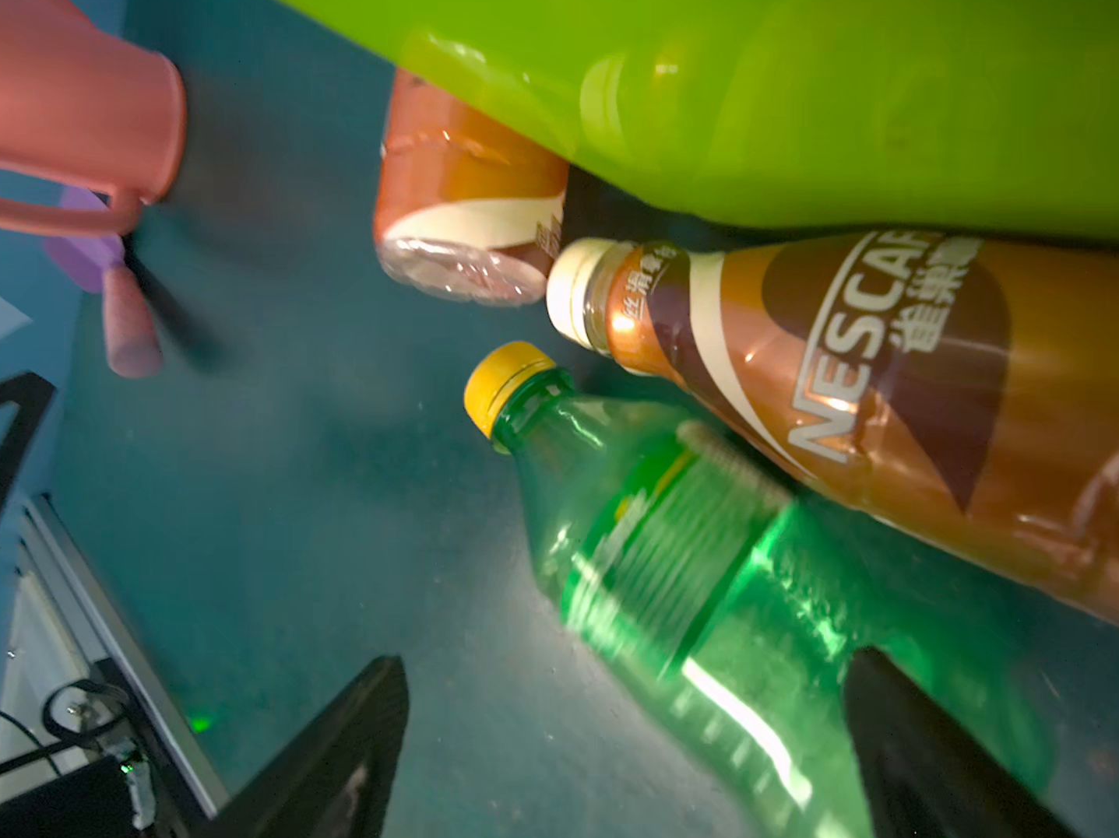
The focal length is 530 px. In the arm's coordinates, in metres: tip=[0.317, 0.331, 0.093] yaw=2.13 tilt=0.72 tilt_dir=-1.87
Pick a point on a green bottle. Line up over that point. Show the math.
Green bottle: at (692, 569)
Going straight down, the gripper lands at: (651, 643)
Error right in the image ~ 0.008 m
Error up in the image ~ 0.014 m
Image right, in the arm's axes = (cos(yaw), sin(yaw)) = (cos(2.13), sin(2.13)) = (-0.531, 0.848)
Image up, in the arm's axes = (-sin(yaw), cos(yaw)) = (-0.848, -0.531)
Move = error right * image right + error up * image up = 0.008 * (-0.531, 0.848) + 0.014 * (-0.848, -0.531) = (-0.016, -0.001) m
Target = tip + move = (0.317, 0.331) + (-0.016, -0.001) = (0.301, 0.330) m
Distance to move = sqrt((-0.016)**2 + (-0.001)**2) = 0.016 m
Lined up to begin with (within 0.02 m)? 0.016 < 0.02, so yes
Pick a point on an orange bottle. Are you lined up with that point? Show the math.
Orange bottle: at (1092, 417)
Going straight down, the gripper lands at: (651, 643)
Error right in the image ~ 0.071 m
Error up in the image ~ 0.044 m
Image right, in the arm's axes = (cos(yaw), sin(yaw)) = (cos(2.13), sin(2.13)) = (-0.531, 0.848)
Image up, in the arm's axes = (-sin(yaw), cos(yaw)) = (-0.848, -0.531)
Move = error right * image right + error up * image up = 0.071 * (-0.531, 0.848) + 0.044 * (-0.848, -0.531) = (-0.075, 0.037) m
Target = tip + move = (0.317, 0.331) + (-0.075, 0.037) = (0.242, 0.368) m
Distance to move = sqrt((-0.075)**2 + 0.037**2) = 0.084 m
Lined up (within 0.02 m)? 0.084 >= 0.02, so no
